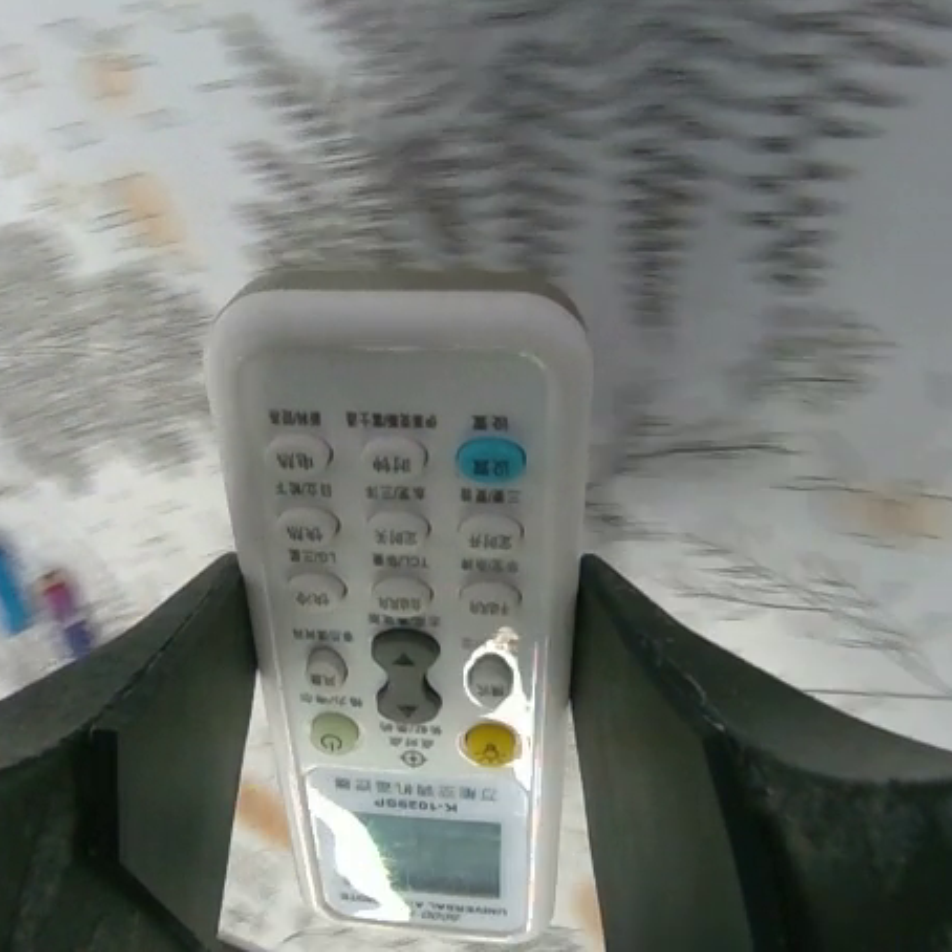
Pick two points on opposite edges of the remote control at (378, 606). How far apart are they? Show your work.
Physical span ≈ 4.6 cm
Edge pixels: (250, 606), (573, 606)
Apparent span = 573 - 250 = 323 px
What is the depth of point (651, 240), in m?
0.137
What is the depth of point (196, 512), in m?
0.242
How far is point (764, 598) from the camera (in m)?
0.162
